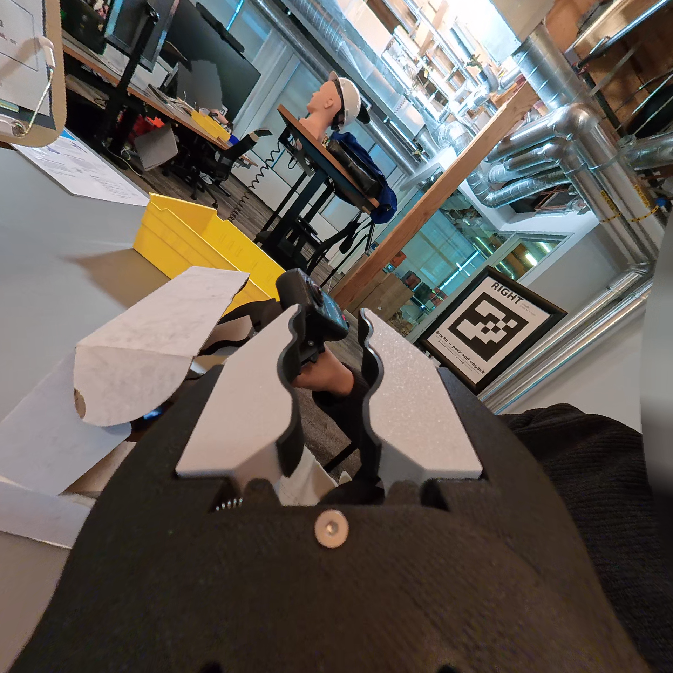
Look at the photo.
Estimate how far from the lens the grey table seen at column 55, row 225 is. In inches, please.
Depth: 15.9 inches.
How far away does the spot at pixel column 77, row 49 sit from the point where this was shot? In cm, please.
It's 163.5 centimetres away.
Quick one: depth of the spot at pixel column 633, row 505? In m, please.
Close to 0.268 metres.
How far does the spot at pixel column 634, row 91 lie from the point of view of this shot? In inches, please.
Roughly 91.2 inches from the viewpoint.
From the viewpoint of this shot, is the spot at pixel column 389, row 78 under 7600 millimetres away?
yes
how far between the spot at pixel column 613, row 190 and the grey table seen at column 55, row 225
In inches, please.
Roughly 121.9 inches.
